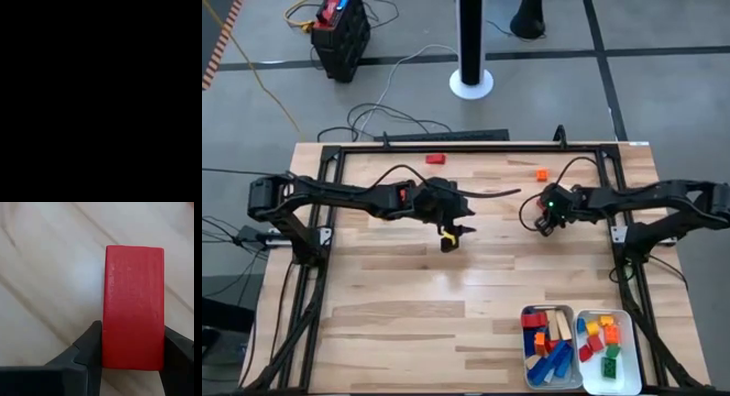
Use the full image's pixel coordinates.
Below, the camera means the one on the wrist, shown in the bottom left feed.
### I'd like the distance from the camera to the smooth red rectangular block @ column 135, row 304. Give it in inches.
~3.4 in

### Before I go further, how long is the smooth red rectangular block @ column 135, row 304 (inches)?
~2.4 in

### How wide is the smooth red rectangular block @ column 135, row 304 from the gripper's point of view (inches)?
~1.2 in

